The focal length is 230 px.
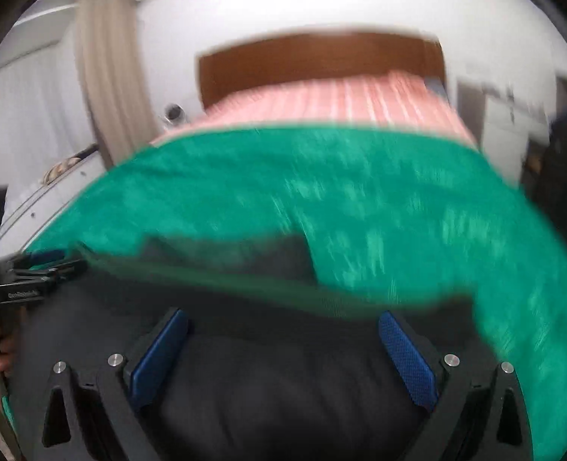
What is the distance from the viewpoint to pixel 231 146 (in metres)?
0.642

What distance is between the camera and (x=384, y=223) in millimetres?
270

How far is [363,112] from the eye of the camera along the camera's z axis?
0.971m

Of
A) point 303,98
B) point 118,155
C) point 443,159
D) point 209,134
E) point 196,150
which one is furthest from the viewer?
point 118,155

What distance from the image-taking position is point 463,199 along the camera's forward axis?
0.306 m

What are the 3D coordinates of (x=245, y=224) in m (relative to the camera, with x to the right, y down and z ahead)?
(-0.051, -0.009, 0.310)

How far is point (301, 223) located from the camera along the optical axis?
0.290m

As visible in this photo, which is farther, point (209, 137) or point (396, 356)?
point (209, 137)

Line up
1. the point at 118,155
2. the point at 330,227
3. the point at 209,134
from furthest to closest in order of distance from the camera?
the point at 118,155, the point at 209,134, the point at 330,227

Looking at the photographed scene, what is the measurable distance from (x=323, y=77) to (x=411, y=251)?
1.481 metres

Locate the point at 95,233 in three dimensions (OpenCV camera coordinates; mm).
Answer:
(-404, 1, 380)

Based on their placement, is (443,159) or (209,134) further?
(209,134)

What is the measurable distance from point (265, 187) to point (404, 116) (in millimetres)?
928

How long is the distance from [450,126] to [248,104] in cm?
111.9

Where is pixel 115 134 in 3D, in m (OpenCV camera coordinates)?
(-1.500, -0.891, 1.552)

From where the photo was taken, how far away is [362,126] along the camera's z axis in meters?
0.714

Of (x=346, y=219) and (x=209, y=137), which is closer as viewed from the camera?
(x=346, y=219)

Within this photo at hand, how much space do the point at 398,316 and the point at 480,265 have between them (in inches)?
7.84

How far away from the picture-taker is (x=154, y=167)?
0.621 metres

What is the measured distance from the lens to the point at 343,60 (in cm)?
118.0

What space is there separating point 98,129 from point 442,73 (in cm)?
262.9

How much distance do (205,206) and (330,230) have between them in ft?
0.696

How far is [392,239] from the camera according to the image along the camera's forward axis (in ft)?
0.799
